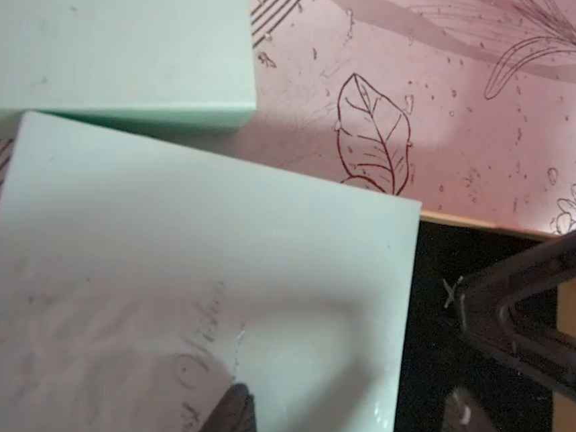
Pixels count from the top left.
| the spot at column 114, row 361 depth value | 9.9 centimeters |
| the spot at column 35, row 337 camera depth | 9.6 centimeters |
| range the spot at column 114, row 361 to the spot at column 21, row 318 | 1.8 centimeters |
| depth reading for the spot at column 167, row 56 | 10.1 centimeters |
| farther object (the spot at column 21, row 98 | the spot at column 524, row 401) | The spot at column 524, row 401 |
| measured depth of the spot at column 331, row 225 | 11.0 centimeters |
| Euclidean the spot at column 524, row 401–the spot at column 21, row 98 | 15.8 centimeters |
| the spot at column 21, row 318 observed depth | 9.5 centimeters |
